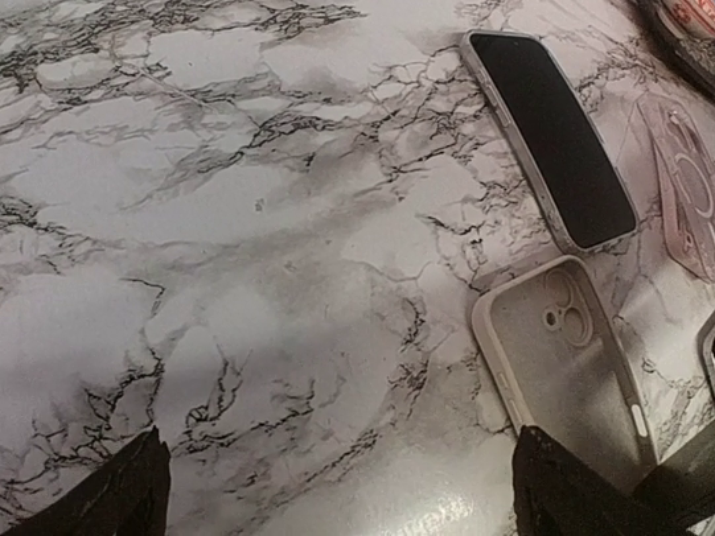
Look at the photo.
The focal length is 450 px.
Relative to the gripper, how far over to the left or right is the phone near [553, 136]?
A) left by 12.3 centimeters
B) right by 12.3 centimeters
B
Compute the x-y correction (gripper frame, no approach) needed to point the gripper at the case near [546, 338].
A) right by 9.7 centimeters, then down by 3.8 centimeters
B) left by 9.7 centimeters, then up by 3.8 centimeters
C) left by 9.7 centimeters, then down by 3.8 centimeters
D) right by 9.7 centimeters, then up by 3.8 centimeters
A
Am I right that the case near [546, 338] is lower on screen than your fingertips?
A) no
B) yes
A
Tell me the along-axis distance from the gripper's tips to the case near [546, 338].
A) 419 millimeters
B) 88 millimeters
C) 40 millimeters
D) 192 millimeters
B
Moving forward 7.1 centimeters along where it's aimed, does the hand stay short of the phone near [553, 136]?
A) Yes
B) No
A
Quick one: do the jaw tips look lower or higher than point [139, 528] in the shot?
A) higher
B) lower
A
